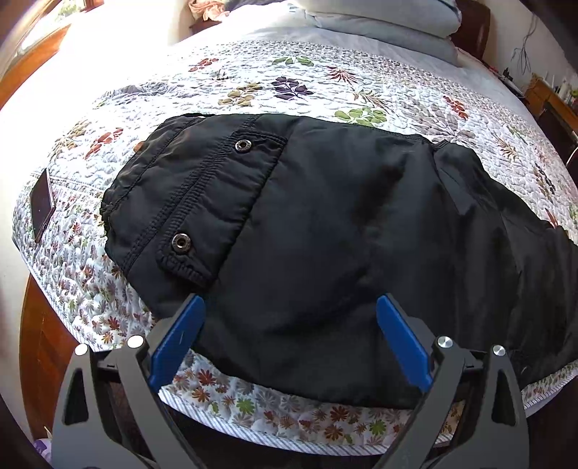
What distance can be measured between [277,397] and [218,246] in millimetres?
116

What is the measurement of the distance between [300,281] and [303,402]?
0.096 meters

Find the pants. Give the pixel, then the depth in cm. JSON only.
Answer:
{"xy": [325, 224], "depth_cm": 13.4}

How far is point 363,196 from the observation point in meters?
0.141

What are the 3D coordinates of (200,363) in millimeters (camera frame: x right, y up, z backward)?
(-68, -95, -139)

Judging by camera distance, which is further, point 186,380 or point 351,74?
point 351,74

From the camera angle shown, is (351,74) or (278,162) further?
(351,74)

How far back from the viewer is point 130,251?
12.1 centimetres

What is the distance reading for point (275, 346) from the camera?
112mm

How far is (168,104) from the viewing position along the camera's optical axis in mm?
281

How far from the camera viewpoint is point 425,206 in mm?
135

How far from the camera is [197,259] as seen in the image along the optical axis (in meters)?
0.124

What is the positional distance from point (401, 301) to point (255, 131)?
0.161 m

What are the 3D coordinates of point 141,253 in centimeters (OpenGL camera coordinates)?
(-9.7, -1.0, -12.1)

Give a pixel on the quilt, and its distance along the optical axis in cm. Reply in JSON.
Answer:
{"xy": [252, 83], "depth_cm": 31.5}

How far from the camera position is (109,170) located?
0.683ft

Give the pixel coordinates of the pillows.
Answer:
(379, 28)

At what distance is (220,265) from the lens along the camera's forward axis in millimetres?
127

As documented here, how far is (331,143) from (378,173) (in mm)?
42

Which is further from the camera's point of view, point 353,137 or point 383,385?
point 353,137
